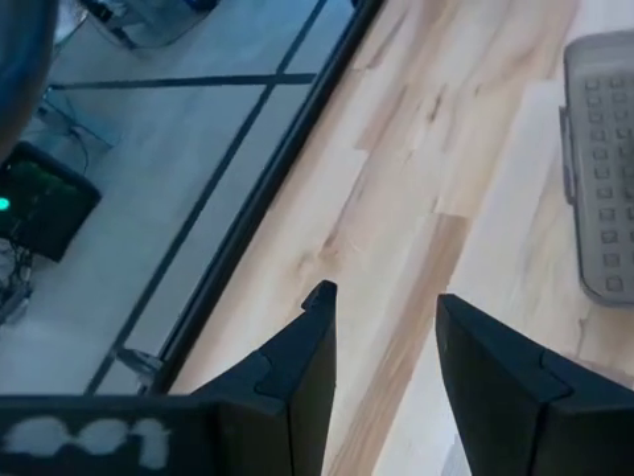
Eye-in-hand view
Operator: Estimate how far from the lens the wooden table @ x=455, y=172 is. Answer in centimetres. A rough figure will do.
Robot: ~37cm.
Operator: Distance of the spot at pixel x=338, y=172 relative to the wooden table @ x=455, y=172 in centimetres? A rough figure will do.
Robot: ~13cm.
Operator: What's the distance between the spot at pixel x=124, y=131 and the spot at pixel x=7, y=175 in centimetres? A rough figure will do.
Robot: ~74cm.
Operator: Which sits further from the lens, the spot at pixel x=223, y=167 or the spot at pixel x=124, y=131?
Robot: The spot at pixel x=124, y=131.
